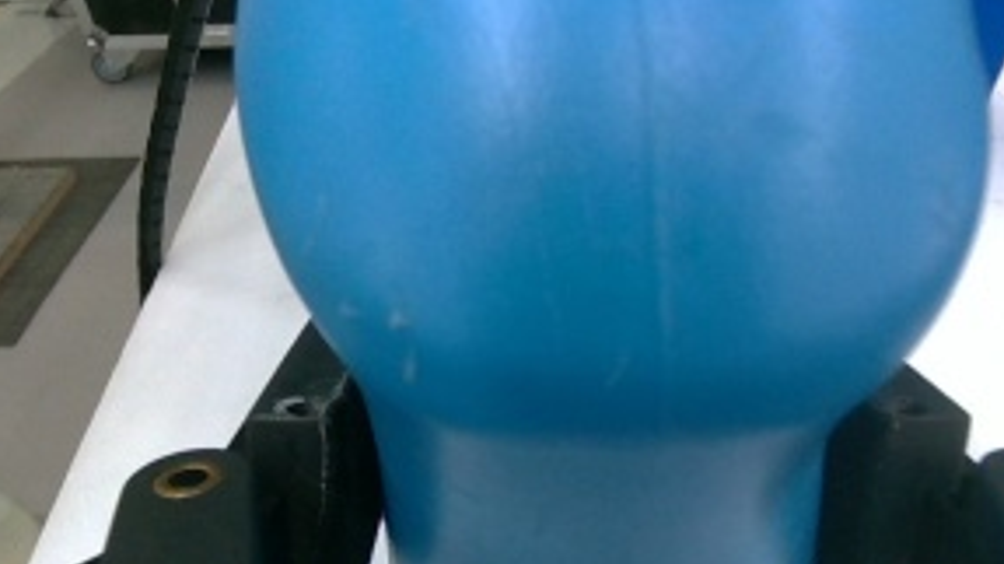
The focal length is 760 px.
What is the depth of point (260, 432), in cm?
7.3
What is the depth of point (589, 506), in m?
0.064
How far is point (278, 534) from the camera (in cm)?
7.3
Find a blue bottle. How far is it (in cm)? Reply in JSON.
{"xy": [610, 96], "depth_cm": 4.8}
